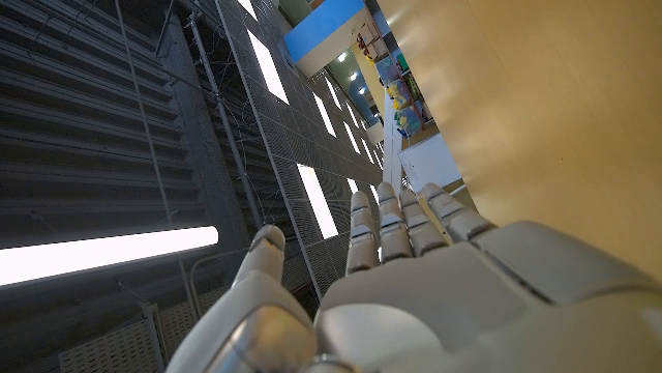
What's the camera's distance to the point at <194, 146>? Close to 286.6 centimeters.
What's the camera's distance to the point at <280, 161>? Close to 297.5 centimeters.
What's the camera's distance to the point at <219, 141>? Close to 312.5 centimeters.
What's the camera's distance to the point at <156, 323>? Close to 138.7 centimeters.
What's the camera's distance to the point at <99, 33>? Close to 247.6 centimeters.
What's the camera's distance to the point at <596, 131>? Close to 26.0 centimeters.
